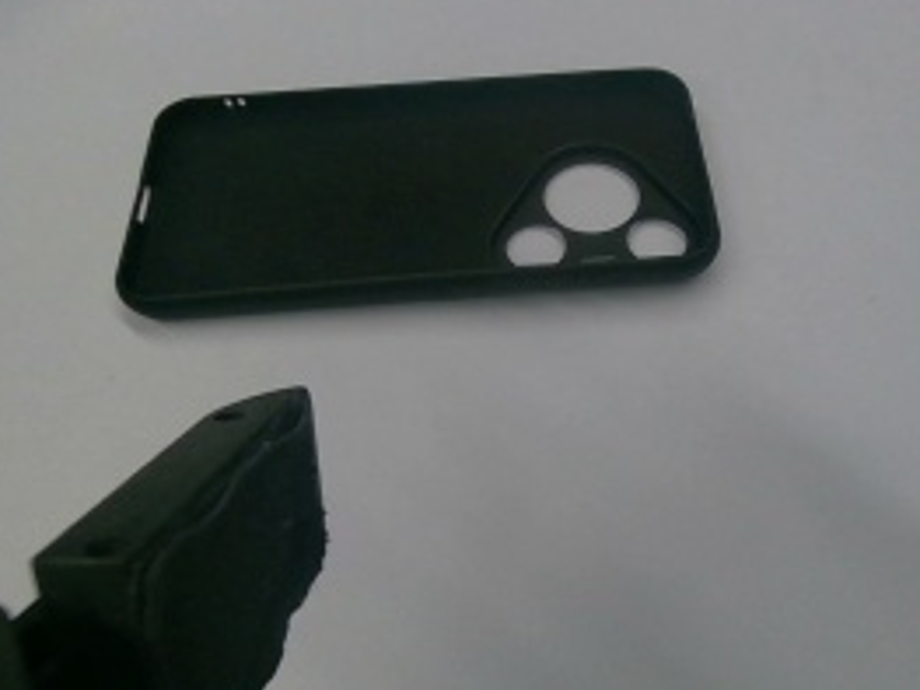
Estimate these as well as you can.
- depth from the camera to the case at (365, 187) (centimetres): 22.6
